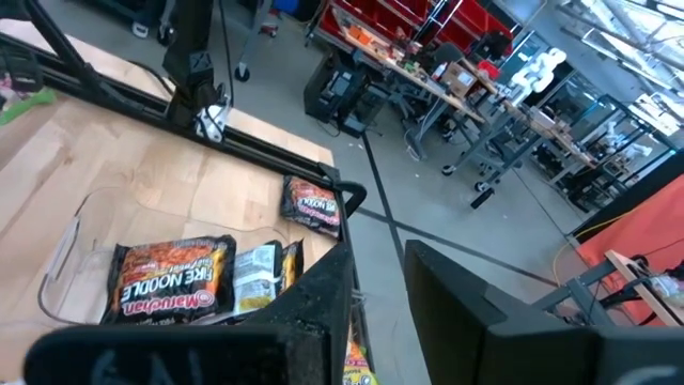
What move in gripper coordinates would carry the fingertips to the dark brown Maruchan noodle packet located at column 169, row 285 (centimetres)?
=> left by 22 / down by 19 / forward by 25
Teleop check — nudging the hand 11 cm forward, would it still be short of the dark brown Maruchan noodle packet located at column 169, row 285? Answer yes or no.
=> yes
